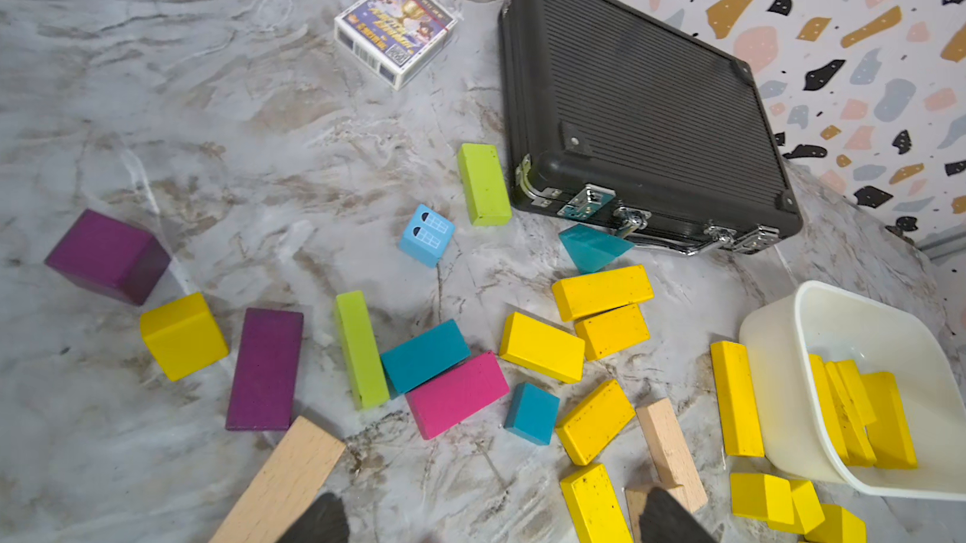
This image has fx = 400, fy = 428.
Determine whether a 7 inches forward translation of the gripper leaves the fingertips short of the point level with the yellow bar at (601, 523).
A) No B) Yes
A
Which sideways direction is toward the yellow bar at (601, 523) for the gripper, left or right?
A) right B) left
A
